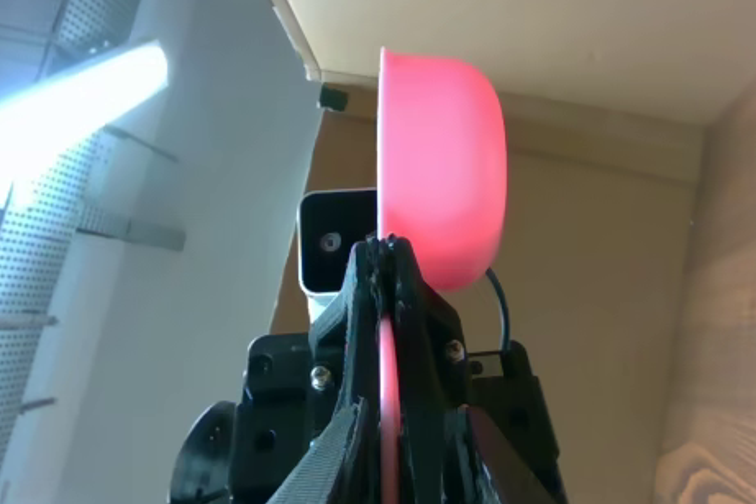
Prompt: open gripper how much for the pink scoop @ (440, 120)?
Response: about 3.3 centimeters

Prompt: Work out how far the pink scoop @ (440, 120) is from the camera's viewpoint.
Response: about 13.5 centimeters

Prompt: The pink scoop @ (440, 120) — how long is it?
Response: about 6.3 centimeters

